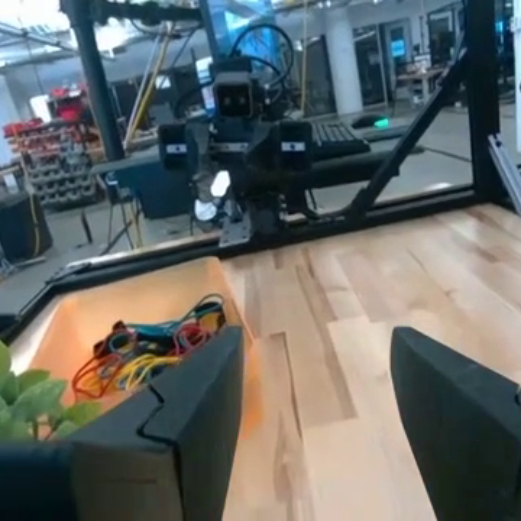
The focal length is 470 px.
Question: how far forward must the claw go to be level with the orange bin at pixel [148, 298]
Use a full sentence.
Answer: Ignoring sideways offset, the orange bin at pixel [148, 298] is ahead of the fingertips along the gripper's pointing direction by 33.3 centimeters.

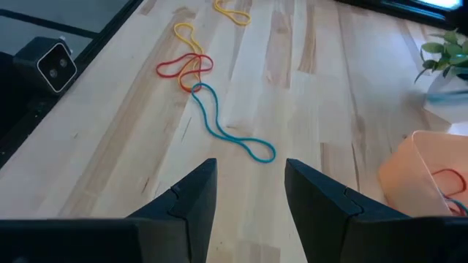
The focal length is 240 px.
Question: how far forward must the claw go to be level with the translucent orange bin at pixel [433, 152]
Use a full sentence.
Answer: Ignoring sideways offset, the translucent orange bin at pixel [433, 152] is ahead of the fingertips along the gripper's pointing direction by 15.5 centimeters.

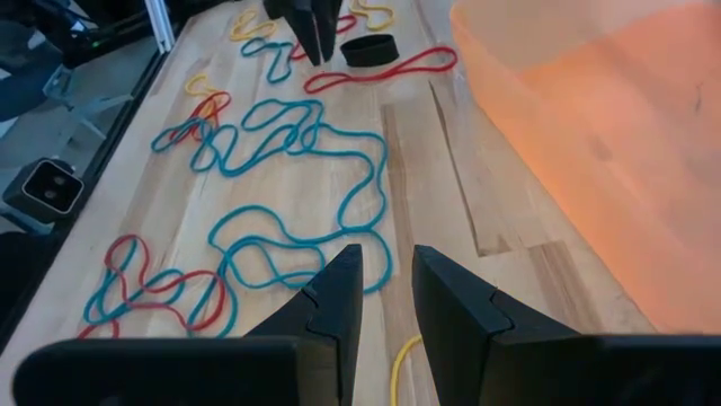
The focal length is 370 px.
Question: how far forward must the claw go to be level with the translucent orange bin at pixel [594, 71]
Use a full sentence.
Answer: Ignoring sideways offset, the translucent orange bin at pixel [594, 71] is ahead of the fingertips along the gripper's pointing direction by 16.8 centimeters.

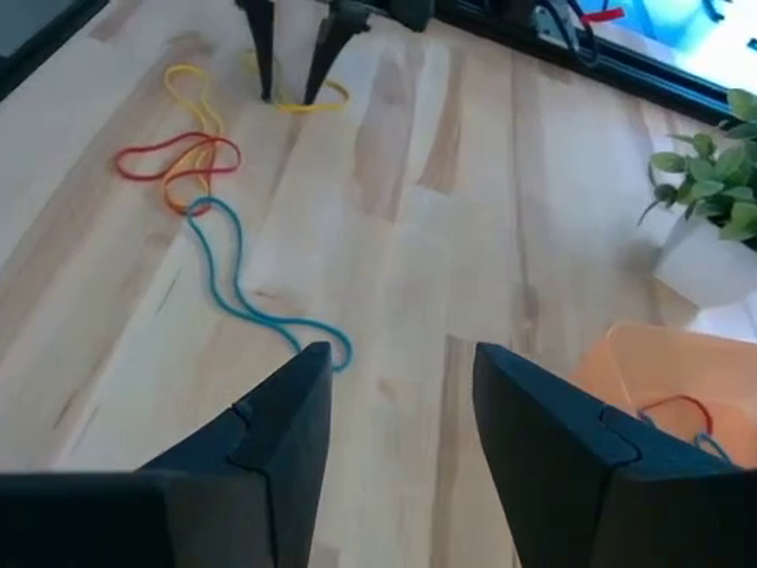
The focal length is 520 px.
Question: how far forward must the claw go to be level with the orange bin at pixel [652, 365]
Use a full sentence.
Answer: Ignoring sideways offset, the orange bin at pixel [652, 365] is ahead of the fingertips along the gripper's pointing direction by 18.0 centimeters.

